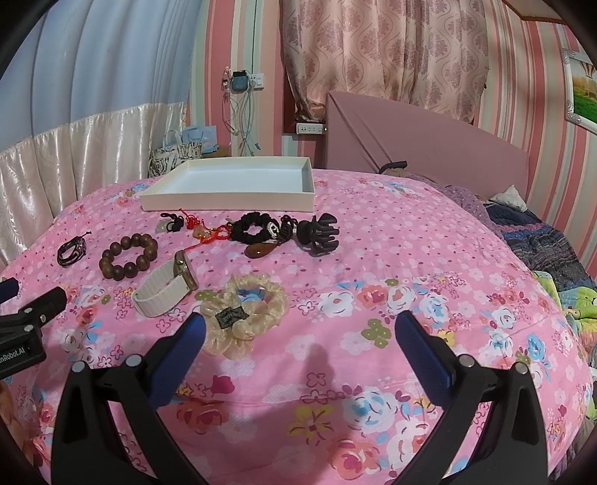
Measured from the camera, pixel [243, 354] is 16 centimeters away.
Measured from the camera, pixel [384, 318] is 20 centimeters away.
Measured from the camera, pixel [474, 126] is 110 centimeters away.
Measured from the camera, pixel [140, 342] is 15 centimeters away.
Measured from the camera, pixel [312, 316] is 20 centimeters away.
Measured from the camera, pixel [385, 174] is 114 centimeters away.
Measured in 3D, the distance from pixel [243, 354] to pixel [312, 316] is 7 centimeters.
